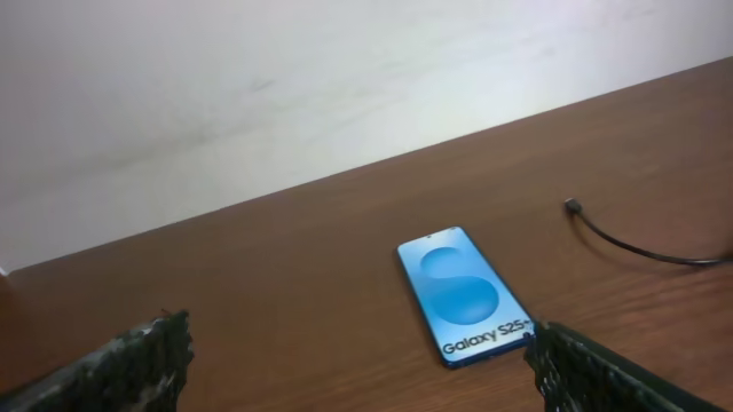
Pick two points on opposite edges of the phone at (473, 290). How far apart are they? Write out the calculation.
Real size: about 7.5 cm
Edges: (423, 311), (501, 279)
Apparent size = sqrt((501 - 423)^2 + (311 - 279)^2) = 84 px
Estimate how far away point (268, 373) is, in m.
0.311
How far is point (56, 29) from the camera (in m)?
0.480
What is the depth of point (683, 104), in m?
0.538
